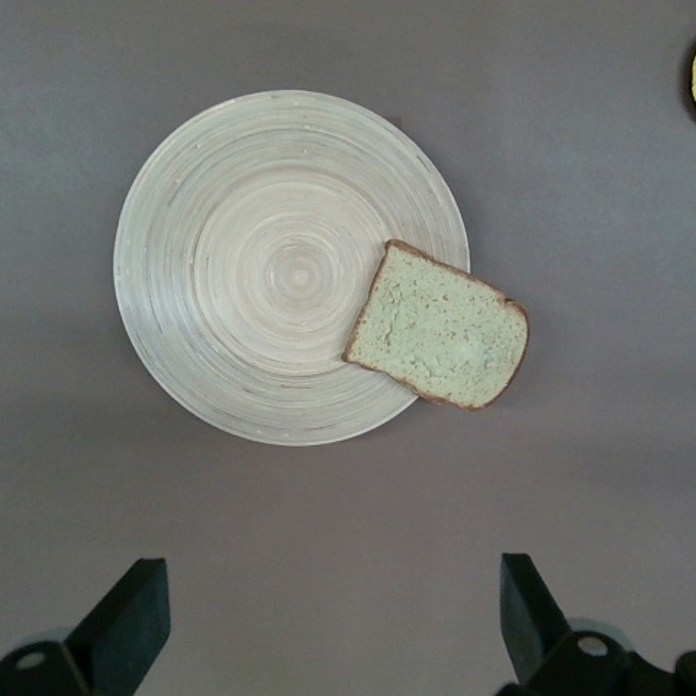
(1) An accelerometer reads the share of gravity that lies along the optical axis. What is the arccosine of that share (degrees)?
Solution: 9
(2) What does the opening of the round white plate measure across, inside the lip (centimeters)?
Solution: 28.4
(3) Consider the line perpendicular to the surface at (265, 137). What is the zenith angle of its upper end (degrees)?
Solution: 18
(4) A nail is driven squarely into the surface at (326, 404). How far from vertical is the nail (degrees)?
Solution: 21
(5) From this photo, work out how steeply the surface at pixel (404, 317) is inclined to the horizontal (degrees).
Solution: 18
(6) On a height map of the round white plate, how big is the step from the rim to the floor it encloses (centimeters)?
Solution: 2.5
